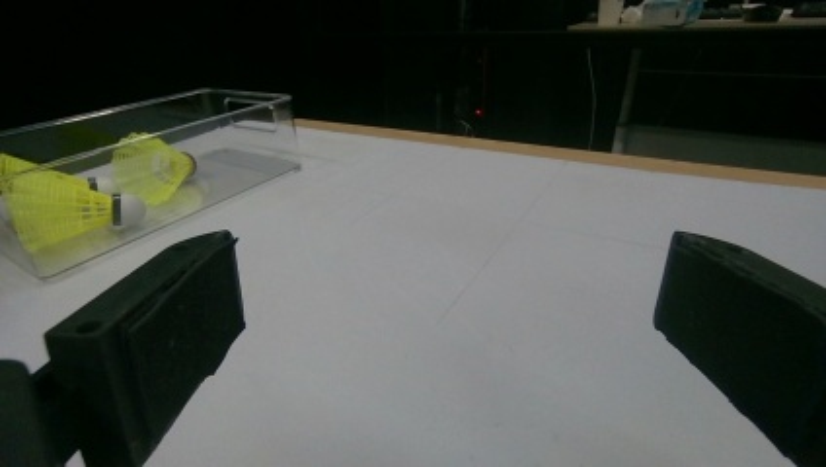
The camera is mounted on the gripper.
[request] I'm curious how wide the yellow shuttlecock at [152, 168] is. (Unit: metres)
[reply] Somewhere near 0.051 metres.
